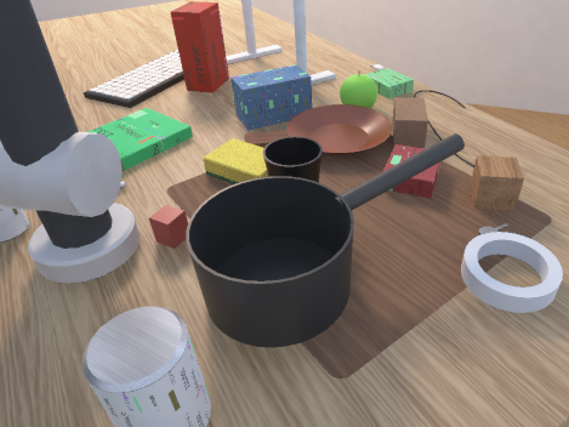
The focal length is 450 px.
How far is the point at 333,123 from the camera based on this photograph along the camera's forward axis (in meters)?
0.822

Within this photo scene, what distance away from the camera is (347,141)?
767mm

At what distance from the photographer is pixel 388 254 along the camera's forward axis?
547 mm

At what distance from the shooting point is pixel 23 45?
0.424 m

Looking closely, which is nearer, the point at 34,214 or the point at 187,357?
the point at 187,357

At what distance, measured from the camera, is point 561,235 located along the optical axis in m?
0.548

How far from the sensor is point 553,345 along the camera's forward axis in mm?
428

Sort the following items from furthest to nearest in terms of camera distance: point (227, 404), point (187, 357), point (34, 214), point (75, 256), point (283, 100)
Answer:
point (283, 100) > point (34, 214) > point (75, 256) > point (227, 404) > point (187, 357)

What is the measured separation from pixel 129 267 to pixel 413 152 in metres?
0.432

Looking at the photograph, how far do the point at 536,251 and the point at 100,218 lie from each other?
1.680 ft

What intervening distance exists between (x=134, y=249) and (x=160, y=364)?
0.282m

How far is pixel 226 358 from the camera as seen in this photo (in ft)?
1.486

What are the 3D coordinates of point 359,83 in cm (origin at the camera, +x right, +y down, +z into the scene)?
(14.0, -24.3, 81.9)

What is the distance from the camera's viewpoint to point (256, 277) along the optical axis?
1.739 ft

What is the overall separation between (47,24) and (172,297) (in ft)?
4.427

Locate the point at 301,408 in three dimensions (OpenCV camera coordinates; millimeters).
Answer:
(16, 173, 405)

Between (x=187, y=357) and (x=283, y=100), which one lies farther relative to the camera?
(x=283, y=100)
